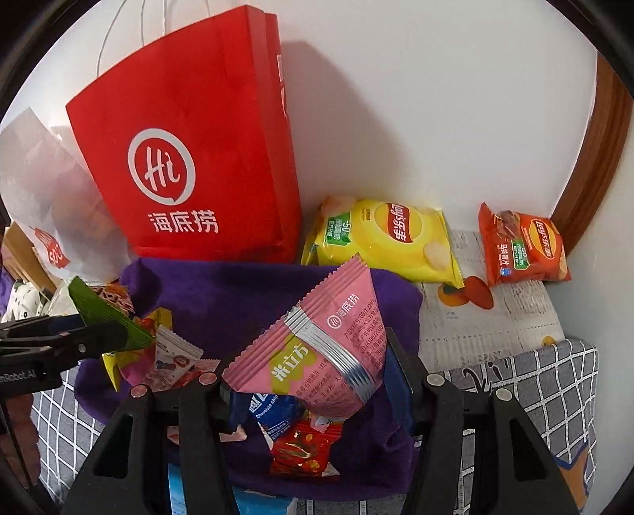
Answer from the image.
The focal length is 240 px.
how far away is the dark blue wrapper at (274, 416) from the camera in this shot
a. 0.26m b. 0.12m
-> b
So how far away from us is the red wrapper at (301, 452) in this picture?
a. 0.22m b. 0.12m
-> b
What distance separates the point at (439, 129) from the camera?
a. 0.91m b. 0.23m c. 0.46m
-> b
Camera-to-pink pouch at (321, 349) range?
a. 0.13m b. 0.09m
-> b
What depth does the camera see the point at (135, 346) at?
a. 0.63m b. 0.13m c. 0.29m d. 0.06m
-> b
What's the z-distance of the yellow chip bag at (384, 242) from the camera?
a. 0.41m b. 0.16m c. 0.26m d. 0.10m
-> c
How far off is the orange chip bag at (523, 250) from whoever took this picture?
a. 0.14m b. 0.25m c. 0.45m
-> b
